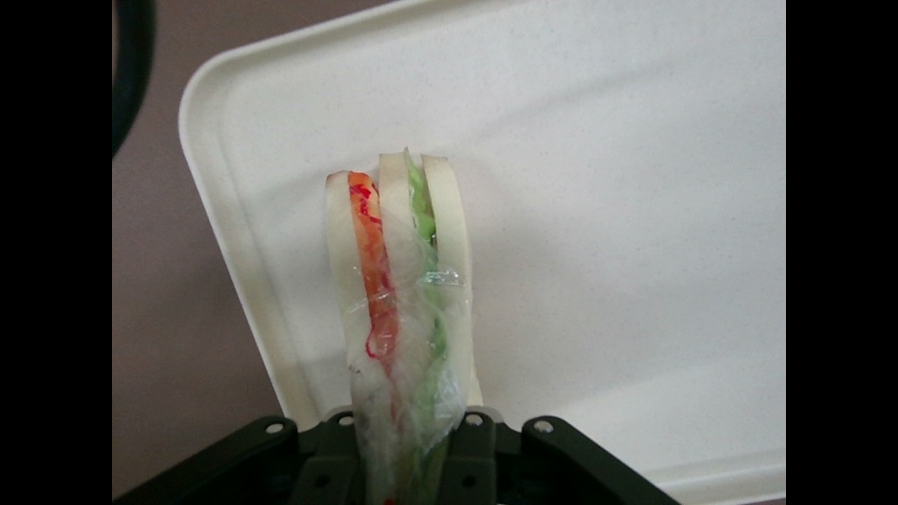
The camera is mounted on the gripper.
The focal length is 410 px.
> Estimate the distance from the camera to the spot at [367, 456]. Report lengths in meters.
I'd estimate 0.105 metres.
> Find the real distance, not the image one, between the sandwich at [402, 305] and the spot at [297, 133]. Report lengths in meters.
Straight line: 0.106 metres.
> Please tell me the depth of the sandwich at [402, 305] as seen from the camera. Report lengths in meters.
Estimated at 0.124 metres.
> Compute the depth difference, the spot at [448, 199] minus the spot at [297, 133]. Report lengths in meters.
-0.030 metres, approximately.
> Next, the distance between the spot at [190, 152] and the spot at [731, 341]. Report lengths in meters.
Somewhere around 0.269 metres.
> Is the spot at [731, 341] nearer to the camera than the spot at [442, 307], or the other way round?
The spot at [442, 307] is in front.
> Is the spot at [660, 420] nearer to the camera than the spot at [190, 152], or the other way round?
The spot at [190, 152] is nearer.
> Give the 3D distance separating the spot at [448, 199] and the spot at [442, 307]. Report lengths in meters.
It comes to 0.045 metres.
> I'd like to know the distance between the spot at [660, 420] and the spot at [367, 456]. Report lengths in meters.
Around 0.171 metres, point to point.
